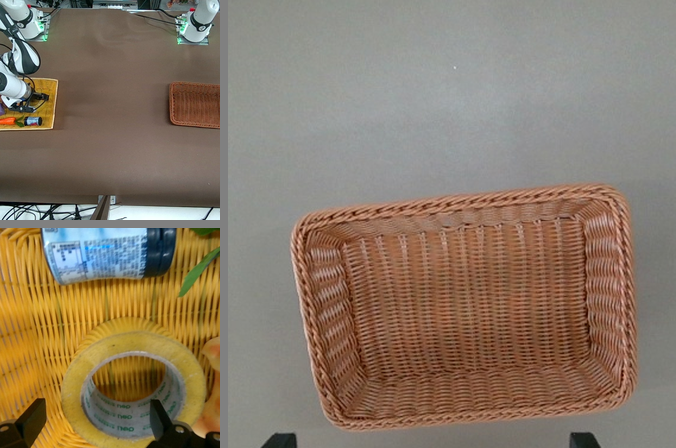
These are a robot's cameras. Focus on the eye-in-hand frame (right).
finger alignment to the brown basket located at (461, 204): 1 cm to the right and 10 cm up
